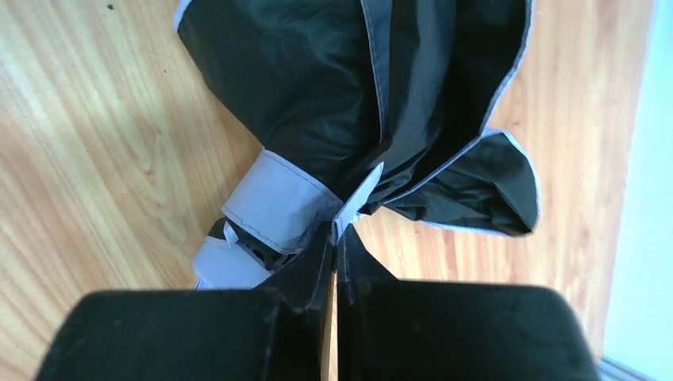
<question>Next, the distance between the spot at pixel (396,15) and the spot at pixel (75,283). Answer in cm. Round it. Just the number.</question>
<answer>16</answer>
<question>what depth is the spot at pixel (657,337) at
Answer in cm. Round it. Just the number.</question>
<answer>62</answer>
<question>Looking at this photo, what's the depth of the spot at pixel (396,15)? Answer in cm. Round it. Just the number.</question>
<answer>11</answer>
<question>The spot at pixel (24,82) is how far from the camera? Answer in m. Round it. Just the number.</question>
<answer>0.12</answer>
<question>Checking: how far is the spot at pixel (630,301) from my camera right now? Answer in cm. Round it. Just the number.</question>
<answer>63</answer>
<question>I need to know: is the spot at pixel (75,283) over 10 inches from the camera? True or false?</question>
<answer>False.</answer>
